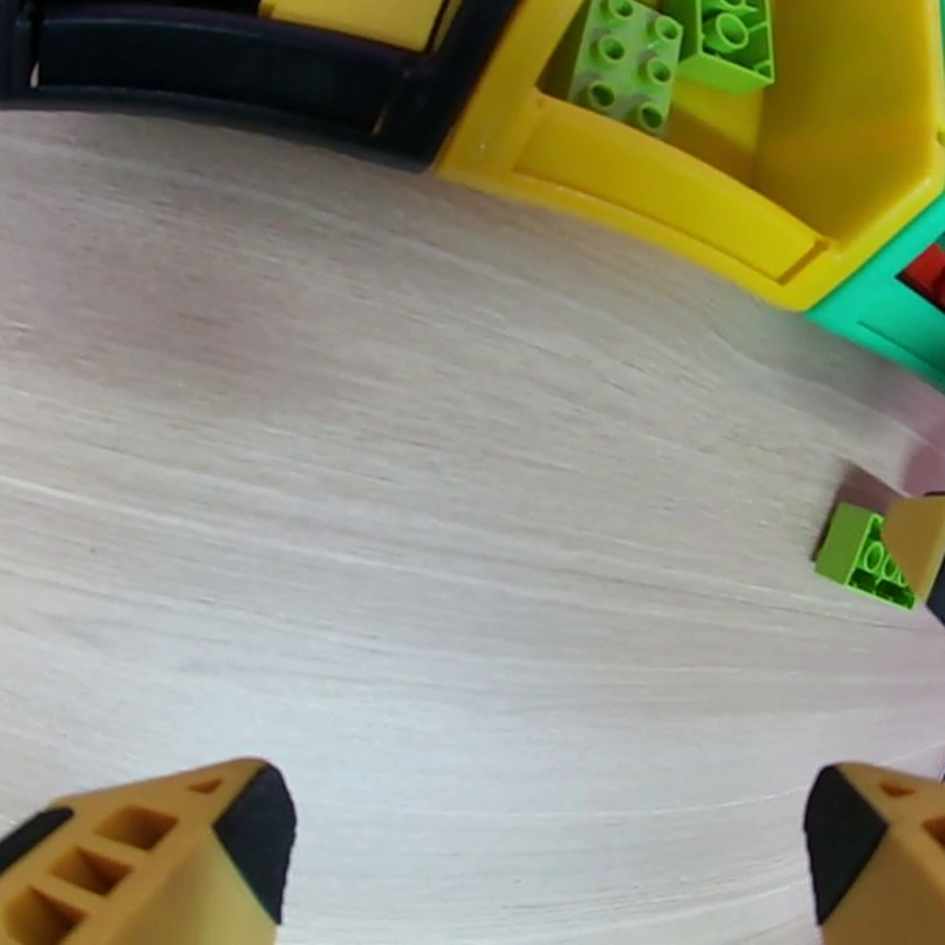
Lining up with the yellow bin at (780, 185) — what's the left/right and up/down move for the gripper? A rough figure will do. That's 0.08 m right and 0.08 m up.
How far should I advance the hand so its fingertips are level with the yellow bin? A rough figure will do. The yellow bin is 0.15 m ahead.
which direction should the robot hand go, and how much, to face the light green lego at (727, 30) straight on
A rough figure will do. About 0.06 m right and 0.14 m up.
How far away does the light green lego at (727, 30) sit from the point where this was shot? A rough figure will do. Around 0.17 m.
